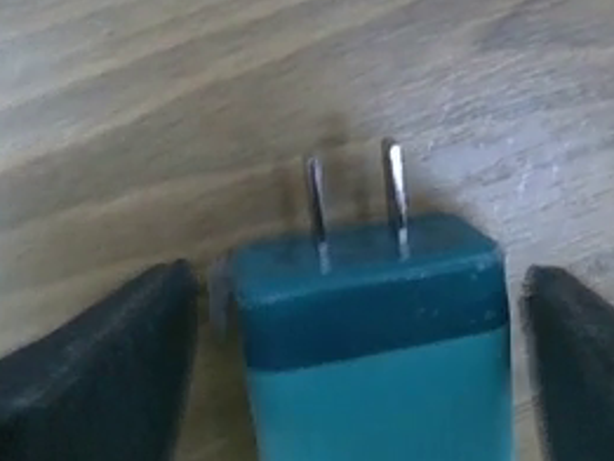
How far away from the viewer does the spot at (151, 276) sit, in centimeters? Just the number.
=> 14.2
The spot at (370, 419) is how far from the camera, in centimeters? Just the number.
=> 13.8
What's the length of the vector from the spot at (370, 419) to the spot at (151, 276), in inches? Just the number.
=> 1.5
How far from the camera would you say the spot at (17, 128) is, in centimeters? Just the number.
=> 14.7
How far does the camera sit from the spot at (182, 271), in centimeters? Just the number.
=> 14.8
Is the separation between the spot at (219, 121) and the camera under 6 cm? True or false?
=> false
